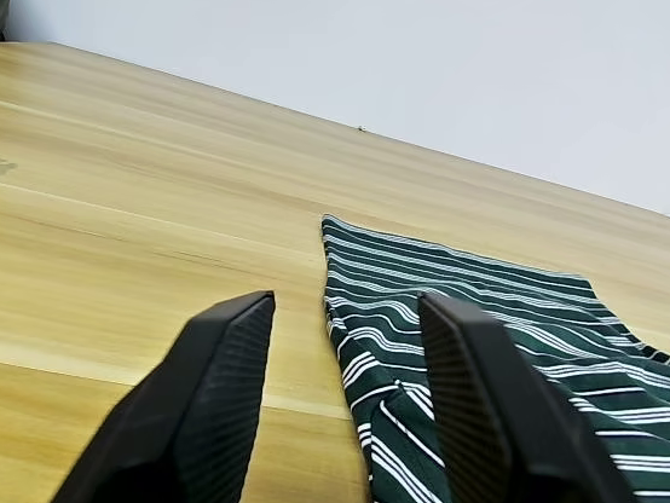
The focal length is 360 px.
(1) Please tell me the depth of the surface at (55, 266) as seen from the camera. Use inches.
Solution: 8.9 inches, roughly.
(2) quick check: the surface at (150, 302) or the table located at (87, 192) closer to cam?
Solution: The nearer one is the surface at (150, 302).
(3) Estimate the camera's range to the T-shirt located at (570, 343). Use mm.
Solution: 300 millimetres or so.
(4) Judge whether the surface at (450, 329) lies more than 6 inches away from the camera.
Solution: Nope.
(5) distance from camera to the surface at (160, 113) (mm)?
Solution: About 547 millimetres from the camera.
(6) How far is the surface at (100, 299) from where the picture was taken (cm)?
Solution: Somewhere near 21.4 centimetres.
